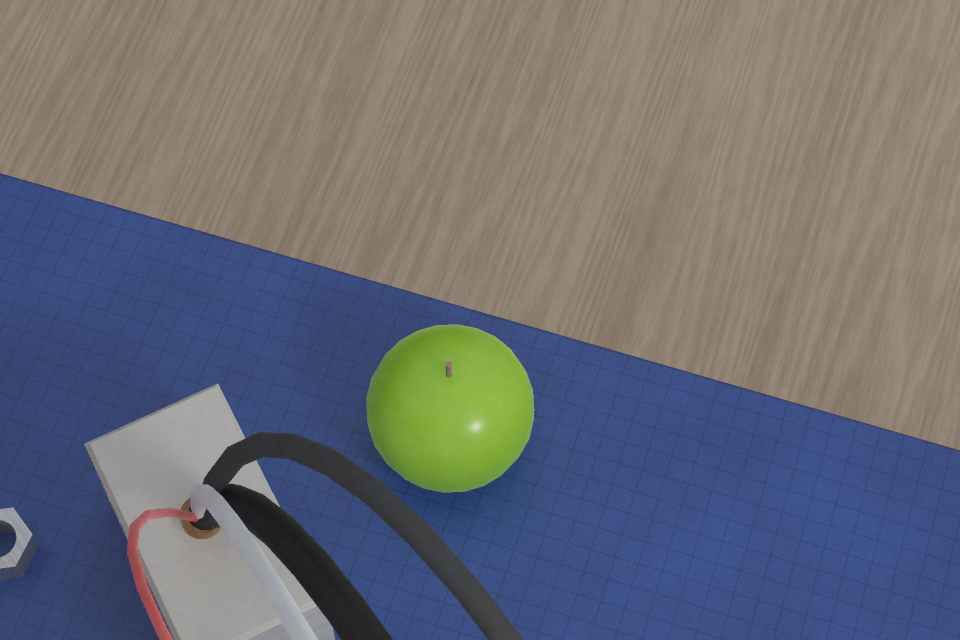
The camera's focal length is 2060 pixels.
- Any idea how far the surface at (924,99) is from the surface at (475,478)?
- 1.078 m
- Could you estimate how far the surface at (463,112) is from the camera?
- 1.789 m
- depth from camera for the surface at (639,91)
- 1.798 m
